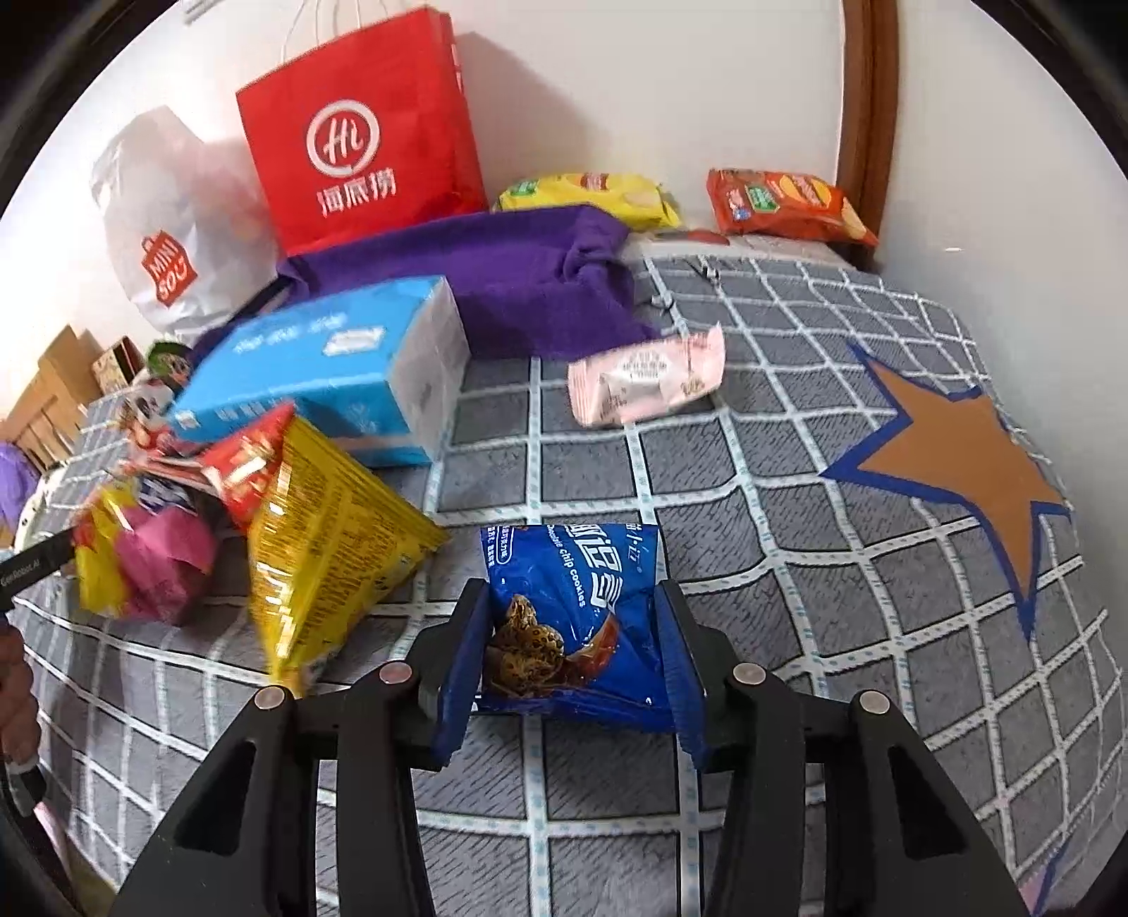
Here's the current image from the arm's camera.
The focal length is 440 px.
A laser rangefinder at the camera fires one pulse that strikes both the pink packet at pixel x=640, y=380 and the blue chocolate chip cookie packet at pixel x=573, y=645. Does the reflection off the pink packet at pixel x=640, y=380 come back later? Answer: yes
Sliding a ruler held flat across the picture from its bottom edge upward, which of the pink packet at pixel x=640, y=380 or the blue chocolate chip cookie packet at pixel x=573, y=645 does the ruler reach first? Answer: the blue chocolate chip cookie packet
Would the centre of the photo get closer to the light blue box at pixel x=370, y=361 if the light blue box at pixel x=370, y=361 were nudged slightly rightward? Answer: yes
